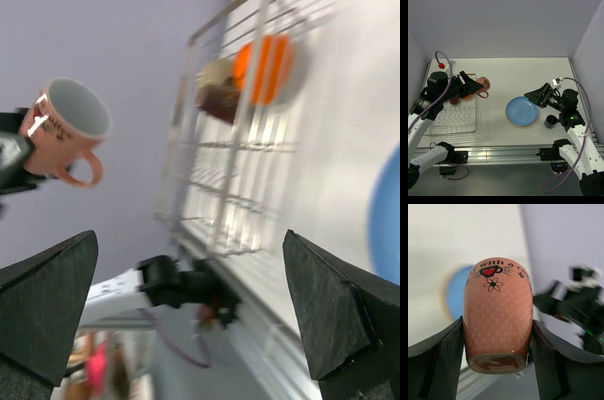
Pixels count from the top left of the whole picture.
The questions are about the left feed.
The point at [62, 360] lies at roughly 0.113 m from the camera.
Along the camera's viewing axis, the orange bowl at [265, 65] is 0.490 m out.
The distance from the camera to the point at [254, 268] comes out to 0.550 m.
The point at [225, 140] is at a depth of 0.713 m.
